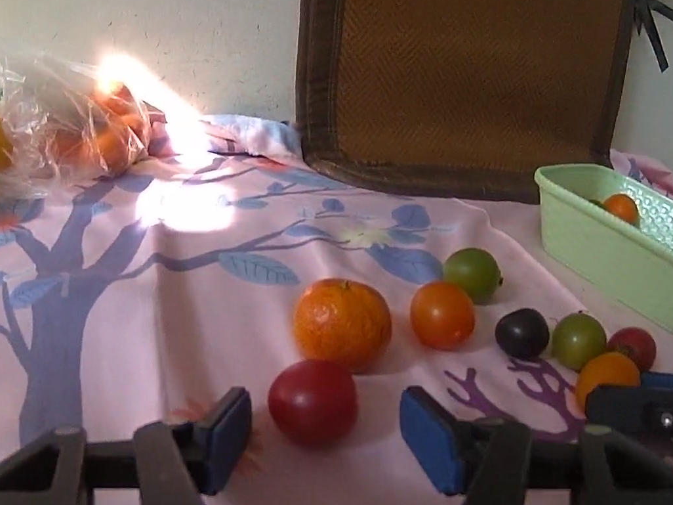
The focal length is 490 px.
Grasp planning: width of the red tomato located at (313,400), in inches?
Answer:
1.1 in.
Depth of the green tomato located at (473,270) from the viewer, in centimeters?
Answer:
24.5 cm.
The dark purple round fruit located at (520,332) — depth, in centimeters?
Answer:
21.4 cm.
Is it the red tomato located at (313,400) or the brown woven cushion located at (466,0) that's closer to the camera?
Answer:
The red tomato.
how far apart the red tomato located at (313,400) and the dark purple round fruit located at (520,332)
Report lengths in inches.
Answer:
4.6 in.
